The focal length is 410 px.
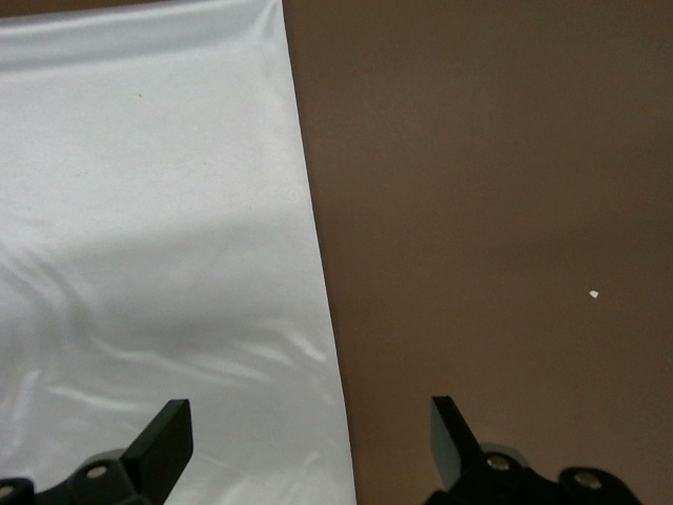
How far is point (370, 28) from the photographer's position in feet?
1.288

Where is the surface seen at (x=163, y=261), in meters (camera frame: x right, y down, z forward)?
(-0.183, 0.008, 0.423)

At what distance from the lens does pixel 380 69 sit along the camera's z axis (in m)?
0.401

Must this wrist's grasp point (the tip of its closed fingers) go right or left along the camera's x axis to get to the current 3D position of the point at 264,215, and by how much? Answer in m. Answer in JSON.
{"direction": "left", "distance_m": 0.066}

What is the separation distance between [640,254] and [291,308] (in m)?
0.396

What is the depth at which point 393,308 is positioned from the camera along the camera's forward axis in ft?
1.474

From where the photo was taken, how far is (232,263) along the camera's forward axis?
16.82 inches

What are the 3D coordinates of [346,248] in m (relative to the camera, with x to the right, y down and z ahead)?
(0.008, -0.006, 0.433)

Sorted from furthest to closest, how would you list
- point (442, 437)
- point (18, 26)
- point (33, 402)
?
1. point (33, 402)
2. point (18, 26)
3. point (442, 437)

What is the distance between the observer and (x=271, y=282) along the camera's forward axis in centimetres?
43.4

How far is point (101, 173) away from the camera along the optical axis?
0.402 m

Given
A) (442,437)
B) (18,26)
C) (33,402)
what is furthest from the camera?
(33,402)

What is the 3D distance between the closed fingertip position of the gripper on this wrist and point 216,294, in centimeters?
29.5

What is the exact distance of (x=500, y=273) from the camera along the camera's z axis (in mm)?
449

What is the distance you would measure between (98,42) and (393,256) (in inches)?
13.91

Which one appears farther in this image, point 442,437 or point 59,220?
point 59,220

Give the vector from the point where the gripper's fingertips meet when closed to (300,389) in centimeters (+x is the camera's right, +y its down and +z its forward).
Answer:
(-3.3, 9.3, 29.5)

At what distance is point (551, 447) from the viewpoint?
0.496 metres

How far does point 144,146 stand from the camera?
399mm

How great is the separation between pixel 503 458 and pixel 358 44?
389 mm

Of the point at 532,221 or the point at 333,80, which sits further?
the point at 532,221

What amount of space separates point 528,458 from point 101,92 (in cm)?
62.4

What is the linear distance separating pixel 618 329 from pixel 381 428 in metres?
0.301

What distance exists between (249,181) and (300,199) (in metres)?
0.054

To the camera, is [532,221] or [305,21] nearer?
[305,21]

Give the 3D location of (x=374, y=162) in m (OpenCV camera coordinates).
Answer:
(0.037, -0.094, 0.418)

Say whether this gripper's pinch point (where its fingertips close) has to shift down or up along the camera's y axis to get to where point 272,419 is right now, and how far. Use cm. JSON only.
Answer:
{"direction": "down", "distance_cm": 12.9}
